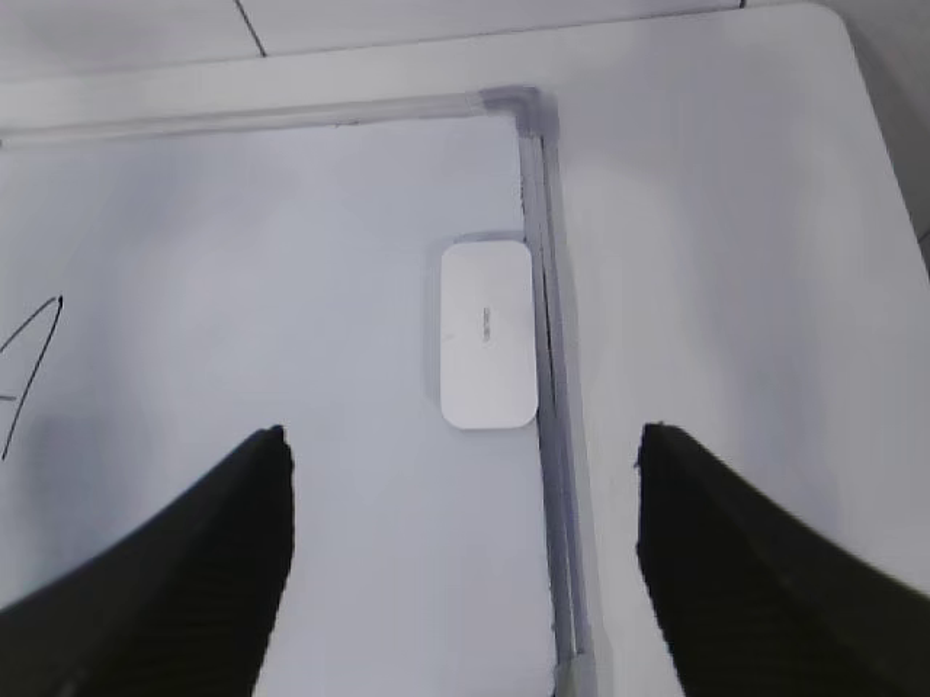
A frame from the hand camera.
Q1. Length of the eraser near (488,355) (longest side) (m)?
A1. 0.133 m

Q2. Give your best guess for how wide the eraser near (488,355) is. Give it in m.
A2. 0.063 m

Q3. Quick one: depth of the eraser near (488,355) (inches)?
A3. 18.6 in

